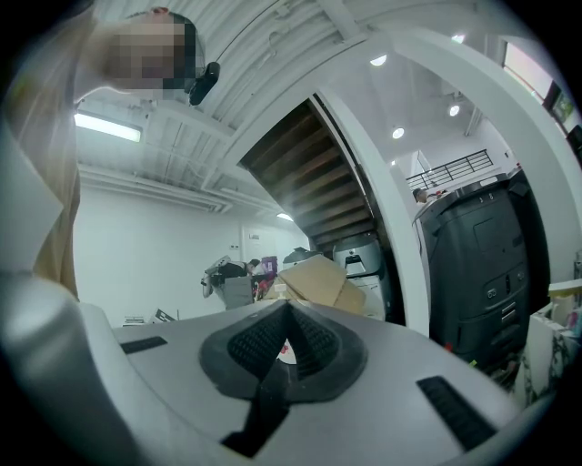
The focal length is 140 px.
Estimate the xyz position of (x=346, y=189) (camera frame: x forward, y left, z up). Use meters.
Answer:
(1.946, -0.840, 0.631)

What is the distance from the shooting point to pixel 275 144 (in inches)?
65.22

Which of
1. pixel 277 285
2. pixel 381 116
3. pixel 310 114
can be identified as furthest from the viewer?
pixel 381 116

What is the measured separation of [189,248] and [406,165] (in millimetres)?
8648

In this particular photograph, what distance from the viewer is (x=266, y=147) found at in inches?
68.47

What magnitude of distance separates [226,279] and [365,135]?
172.4 centimetres

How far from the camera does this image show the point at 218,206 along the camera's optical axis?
2672 millimetres

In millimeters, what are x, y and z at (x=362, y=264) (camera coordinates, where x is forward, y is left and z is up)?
(1312, -747, -342)

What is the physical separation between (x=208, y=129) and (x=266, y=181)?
1149mm

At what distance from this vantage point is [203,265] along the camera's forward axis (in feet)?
8.012

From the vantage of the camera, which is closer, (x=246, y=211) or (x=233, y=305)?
(x=233, y=305)

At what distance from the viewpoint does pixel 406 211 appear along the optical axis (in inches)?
20.76

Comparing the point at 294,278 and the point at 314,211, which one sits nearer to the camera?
the point at 294,278

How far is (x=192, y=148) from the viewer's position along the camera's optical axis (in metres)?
1.620

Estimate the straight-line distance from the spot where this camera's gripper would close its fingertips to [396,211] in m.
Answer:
0.696

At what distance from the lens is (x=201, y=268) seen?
2.402 meters

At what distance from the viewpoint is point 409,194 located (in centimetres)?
137.3

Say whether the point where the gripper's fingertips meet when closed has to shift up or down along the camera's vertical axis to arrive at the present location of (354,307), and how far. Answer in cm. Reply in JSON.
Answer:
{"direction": "down", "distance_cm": 36.9}

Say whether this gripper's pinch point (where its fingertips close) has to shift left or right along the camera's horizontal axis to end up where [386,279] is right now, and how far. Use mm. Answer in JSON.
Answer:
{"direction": "right", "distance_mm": 1000}

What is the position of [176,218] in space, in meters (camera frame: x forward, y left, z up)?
(2.300, 2.282, 0.254)

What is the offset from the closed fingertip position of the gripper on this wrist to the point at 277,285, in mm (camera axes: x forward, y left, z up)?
(328, 34, -125)

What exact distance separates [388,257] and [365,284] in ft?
4.354

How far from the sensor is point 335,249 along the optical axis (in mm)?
1624

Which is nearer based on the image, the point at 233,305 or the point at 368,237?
the point at 233,305

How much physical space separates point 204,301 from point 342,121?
326.0cm

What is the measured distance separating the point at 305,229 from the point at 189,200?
252.6 centimetres

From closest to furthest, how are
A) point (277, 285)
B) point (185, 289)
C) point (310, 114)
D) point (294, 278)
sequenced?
point (277, 285), point (294, 278), point (310, 114), point (185, 289)
